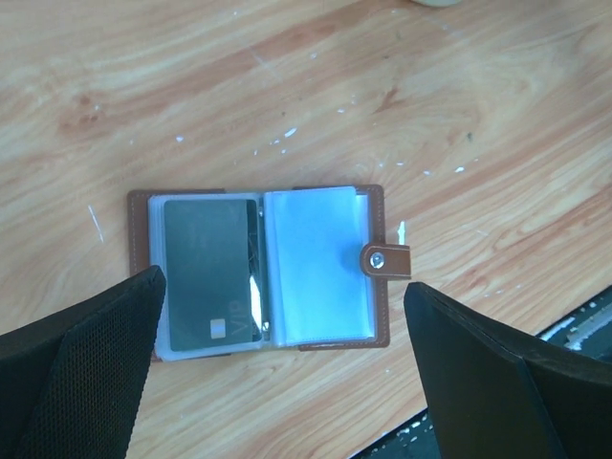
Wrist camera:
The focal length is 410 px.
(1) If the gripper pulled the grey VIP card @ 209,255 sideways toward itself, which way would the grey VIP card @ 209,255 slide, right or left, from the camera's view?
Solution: right
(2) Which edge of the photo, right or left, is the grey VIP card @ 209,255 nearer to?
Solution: left
